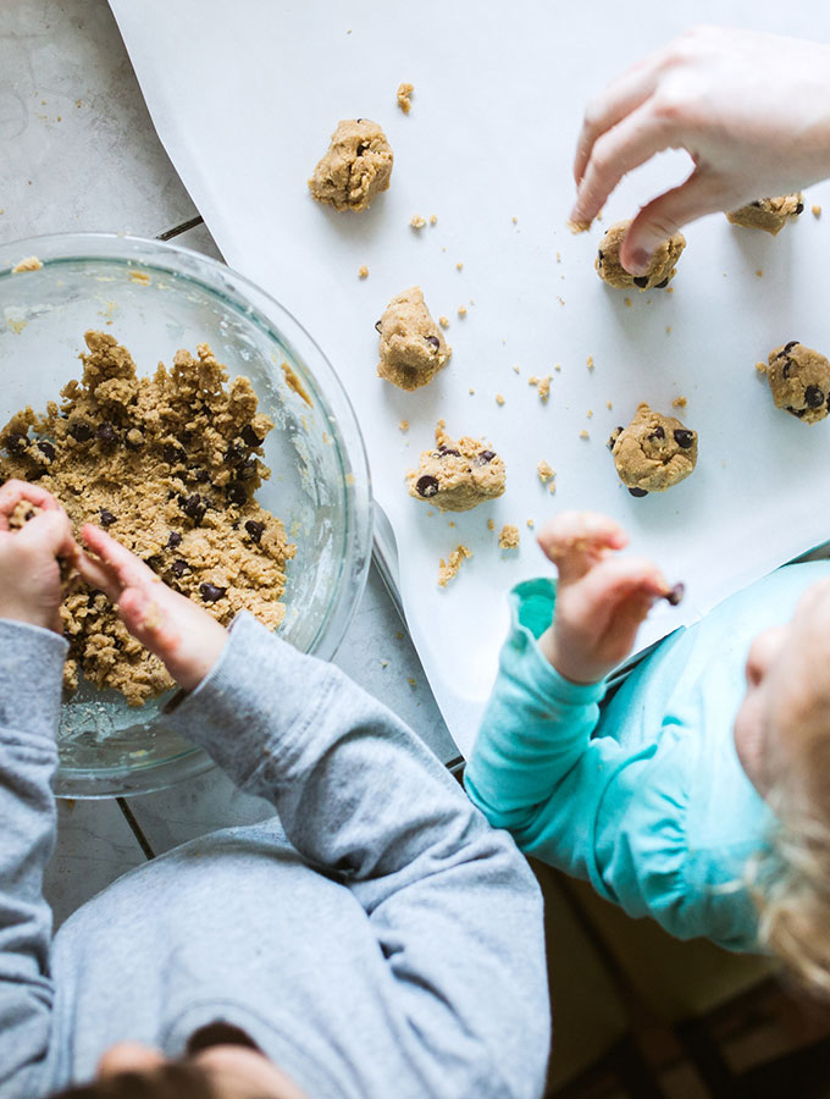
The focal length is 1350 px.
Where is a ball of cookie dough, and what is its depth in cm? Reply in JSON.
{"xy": [410, 342], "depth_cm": 62.3}
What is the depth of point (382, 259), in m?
0.648
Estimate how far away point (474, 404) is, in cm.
65.4
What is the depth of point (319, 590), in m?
0.634
